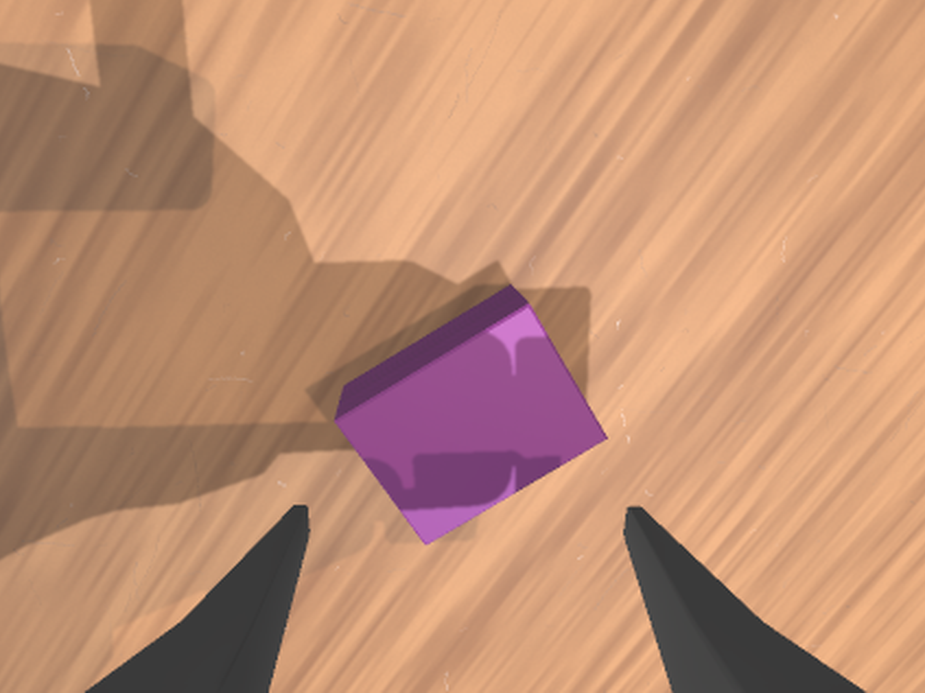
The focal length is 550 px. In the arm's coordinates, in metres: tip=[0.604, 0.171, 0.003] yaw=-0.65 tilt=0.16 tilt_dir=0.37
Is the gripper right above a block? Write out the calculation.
Block: pixel (466, 416)
Spot straight below the gripper: (458, 468)
Error right in the picture ≈ 0.003 m
Error up in the picture ≈ 0.015 m
Picture right, in the arm's axes = (cos(yaw), sin(yaw)) = (cos(-0.65), sin(-0.65)) = (0.796, -0.605)
Picture up, in the arm's axes = (-sin(yaw), cos(yaw)) = (0.605, 0.796)
Move = error right × picture right + error up × picture up = 0.003 × (0.796, -0.605) + 0.015 × (0.605, 0.796) = (0.011, 0.010) m
Target = tip + move = (0.604, 0.171) + (0.011, 0.010) = (0.615, 0.181) m
Distance to move = √(0.011² + 0.010²) = 0.015 m
Lined up (within 0.02 m)? 0.015 < 0.02, so yes
